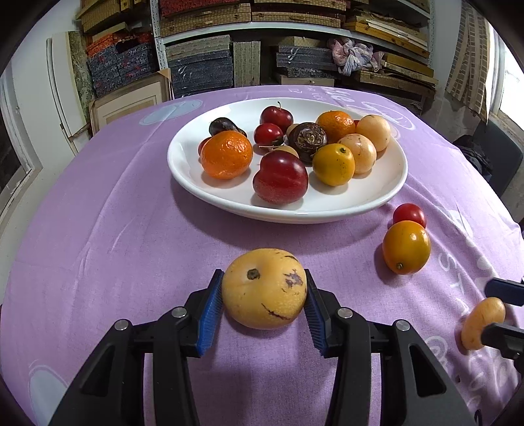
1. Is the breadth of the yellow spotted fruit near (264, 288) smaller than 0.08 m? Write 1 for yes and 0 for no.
1
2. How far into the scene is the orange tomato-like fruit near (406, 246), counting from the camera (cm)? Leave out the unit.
10.6
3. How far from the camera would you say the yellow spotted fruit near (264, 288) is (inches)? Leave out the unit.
3.4
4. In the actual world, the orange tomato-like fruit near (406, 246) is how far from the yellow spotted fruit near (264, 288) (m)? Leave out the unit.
0.095
